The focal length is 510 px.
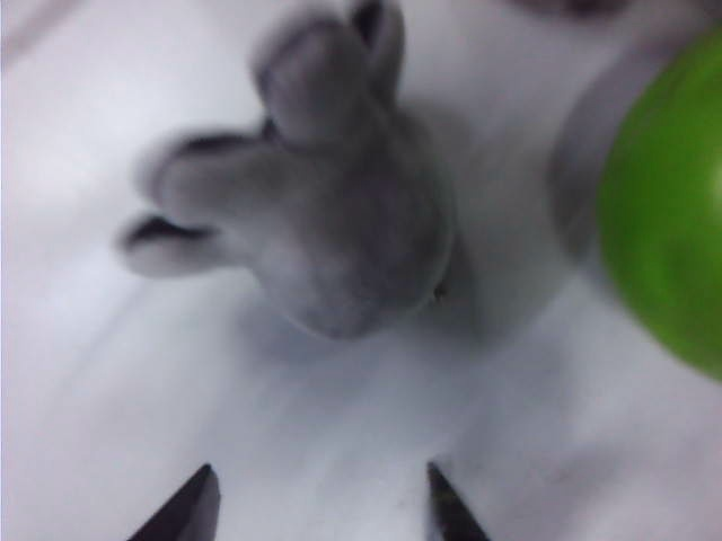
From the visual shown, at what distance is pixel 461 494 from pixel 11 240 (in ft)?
0.557

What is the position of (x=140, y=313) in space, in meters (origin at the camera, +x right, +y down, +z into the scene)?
(-0.074, 0.015, 0.167)

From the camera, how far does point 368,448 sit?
0.150 meters

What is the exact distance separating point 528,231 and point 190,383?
113 mm

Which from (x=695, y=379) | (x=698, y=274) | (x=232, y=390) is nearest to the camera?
(x=698, y=274)

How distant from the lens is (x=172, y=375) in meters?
0.163

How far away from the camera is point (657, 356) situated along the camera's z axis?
13.7 cm

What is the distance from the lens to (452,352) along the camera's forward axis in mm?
147

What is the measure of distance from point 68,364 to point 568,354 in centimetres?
15.7

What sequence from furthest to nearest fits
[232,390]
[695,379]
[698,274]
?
1. [232,390]
2. [695,379]
3. [698,274]

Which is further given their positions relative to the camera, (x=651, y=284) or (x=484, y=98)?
(x=484, y=98)

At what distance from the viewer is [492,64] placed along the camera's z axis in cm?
15.1

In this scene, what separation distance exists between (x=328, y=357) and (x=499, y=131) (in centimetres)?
8.3

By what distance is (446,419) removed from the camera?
0.146m

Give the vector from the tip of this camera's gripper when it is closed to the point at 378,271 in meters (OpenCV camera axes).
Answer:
(0.011, -0.037, 0.010)

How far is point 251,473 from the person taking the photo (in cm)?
15.6

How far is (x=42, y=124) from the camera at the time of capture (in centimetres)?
17.9

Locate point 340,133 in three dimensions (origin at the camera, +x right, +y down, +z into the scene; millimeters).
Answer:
(-5, -24, 90)

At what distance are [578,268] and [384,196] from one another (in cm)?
7.0

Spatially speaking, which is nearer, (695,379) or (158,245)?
(158,245)

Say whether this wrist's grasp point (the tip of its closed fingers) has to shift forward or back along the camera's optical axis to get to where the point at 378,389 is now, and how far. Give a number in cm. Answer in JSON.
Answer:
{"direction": "forward", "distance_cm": 5.5}

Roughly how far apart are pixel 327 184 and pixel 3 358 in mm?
149

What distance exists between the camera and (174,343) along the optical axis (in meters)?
0.164

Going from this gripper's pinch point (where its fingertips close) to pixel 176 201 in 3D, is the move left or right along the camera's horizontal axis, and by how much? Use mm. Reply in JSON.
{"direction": "left", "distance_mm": 20}

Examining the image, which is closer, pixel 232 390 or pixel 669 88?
pixel 669 88

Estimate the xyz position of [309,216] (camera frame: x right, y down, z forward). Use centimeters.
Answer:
(-1.1, -1.0, 9.6)

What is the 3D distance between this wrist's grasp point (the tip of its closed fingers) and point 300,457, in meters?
0.062
